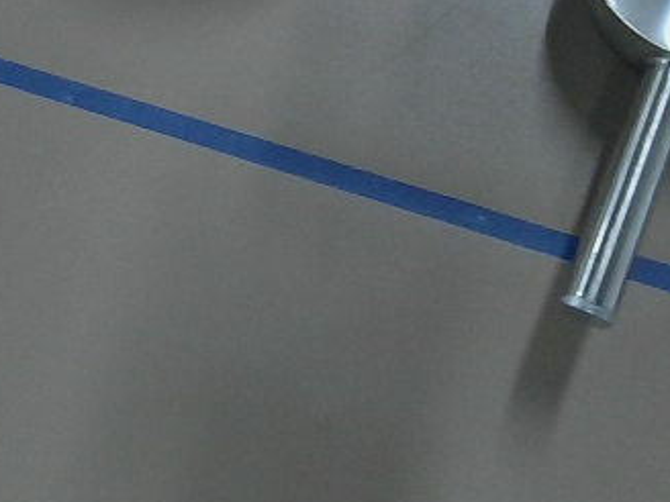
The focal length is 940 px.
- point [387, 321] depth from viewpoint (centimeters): 36.3
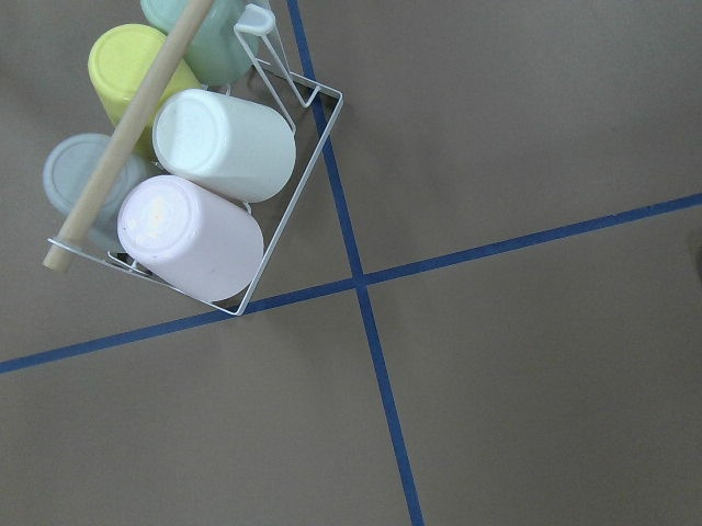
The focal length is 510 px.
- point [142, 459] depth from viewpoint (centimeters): 43.8
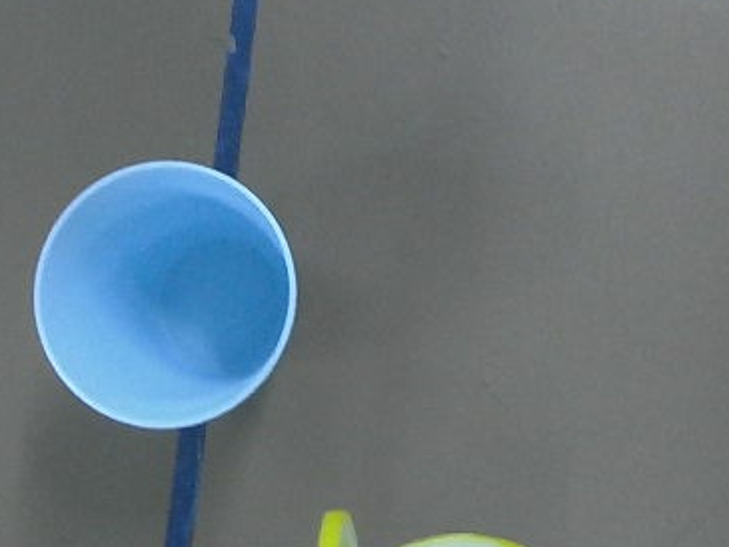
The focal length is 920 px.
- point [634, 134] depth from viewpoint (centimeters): 34.6
